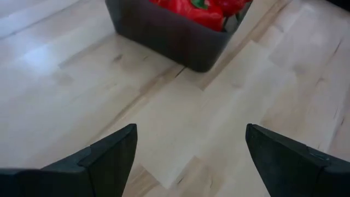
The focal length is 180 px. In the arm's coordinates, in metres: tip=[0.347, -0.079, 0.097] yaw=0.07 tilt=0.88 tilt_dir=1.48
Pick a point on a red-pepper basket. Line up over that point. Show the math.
Red-pepper basket: pixel (163, 32)
Spot straight below the gripper: (168, 162)
Error right in the picture ≈ -0.016 m
Error up in the picture ≈ 0.157 m
Picture right, in the arm's axes = (cos(yaw), sin(yaw)) = (cos(0.07), sin(0.07)) = (0.998, 0.070)
Picture up, in the arm's axes = (-sin(yaw), cos(yaw)) = (-0.070, 0.998)
Move = error right × picture right + error up × picture up = -0.016 × (0.998, 0.070) + 0.157 × (-0.070, 0.998) = (-0.027, 0.156) m
New position = tip + move = (0.347, -0.079) + (-0.027, 0.156) = (0.320, 0.077) m
Distance to move = √((-0.027)² + 0.156²) = 0.158 m
Lined up before the move (within 0.02 m)? 0.158 ≥ 0.02, so no
